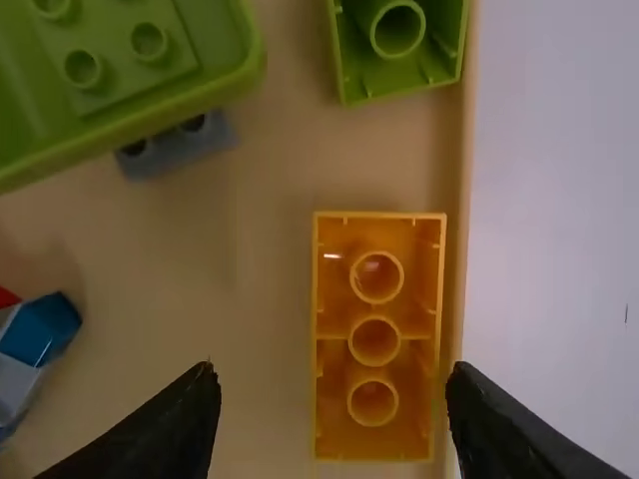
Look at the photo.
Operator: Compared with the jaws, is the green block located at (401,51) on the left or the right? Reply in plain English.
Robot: For the green block located at (401,51), it's right.
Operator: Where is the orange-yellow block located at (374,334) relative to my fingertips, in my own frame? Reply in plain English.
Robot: 1.1 centimetres right, 0.8 centimetres up and 0.9 centimetres forward from the fingertips.
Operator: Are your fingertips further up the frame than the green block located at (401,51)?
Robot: No.
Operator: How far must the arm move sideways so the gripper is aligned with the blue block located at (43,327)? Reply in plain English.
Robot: I'd say 7.7 centimetres left.
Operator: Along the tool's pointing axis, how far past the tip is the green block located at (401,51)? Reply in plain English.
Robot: About 3.6 centimetres along the axis.
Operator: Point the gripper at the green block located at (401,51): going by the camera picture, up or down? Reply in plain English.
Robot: Shift up.
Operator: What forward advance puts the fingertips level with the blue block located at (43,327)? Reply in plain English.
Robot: Approximately 1.4 centimetres.
